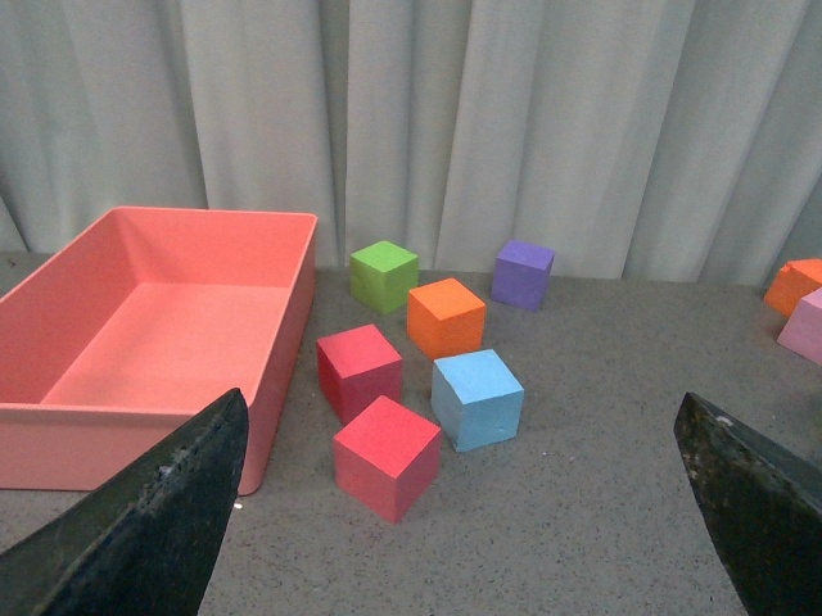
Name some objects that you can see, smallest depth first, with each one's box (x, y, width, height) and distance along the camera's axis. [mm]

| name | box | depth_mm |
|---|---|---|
| pink cube | [333, 397, 108, 127] | 369 |
| light blue cube | [432, 349, 92, 103] | 421 |
| pink cube | [317, 325, 85, 100] | 449 |
| orange cube | [407, 278, 78, 81] | 519 |
| pink cube | [777, 289, 45, 75] | 589 |
| green cube | [349, 241, 70, 73] | 594 |
| pink plastic bin | [0, 207, 317, 287] | 597 |
| purple cube | [491, 240, 64, 71] | 625 |
| orange cube | [764, 258, 58, 59] | 649 |

